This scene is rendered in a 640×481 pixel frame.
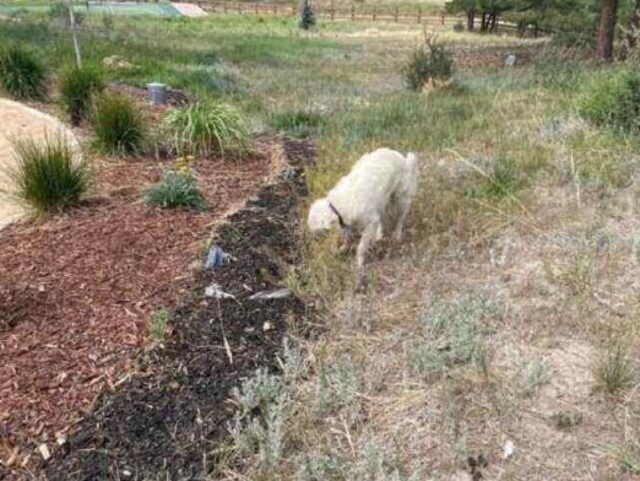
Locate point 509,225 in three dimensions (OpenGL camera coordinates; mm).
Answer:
(1406, 113, -4385)

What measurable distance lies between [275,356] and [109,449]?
899mm

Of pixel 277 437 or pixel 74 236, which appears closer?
pixel 277 437

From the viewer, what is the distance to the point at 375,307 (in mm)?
3428

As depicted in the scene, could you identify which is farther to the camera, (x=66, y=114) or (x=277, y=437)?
(x=66, y=114)

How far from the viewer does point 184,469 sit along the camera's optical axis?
2361mm

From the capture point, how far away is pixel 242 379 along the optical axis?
283 cm

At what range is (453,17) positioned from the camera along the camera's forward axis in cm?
4111

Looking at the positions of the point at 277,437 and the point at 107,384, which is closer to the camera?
the point at 277,437

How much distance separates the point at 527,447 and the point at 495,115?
19.1 feet

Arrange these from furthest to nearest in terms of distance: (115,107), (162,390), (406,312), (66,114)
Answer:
(66,114) > (115,107) > (406,312) > (162,390)

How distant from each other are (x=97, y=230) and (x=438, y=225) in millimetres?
2478

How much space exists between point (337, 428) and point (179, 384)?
79cm

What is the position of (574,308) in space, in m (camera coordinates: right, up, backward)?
(1.42, -0.38, -3.27)

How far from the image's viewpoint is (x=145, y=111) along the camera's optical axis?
24.8 ft

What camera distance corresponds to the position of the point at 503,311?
3.31 meters

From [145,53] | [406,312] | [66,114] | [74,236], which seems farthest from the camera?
[145,53]

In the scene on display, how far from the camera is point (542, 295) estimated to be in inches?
137

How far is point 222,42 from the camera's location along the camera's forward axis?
2159 cm

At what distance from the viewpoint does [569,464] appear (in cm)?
229

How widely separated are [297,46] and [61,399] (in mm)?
21276

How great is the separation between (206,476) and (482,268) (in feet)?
7.42

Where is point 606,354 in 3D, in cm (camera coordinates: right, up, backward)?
(139, -55, -285)
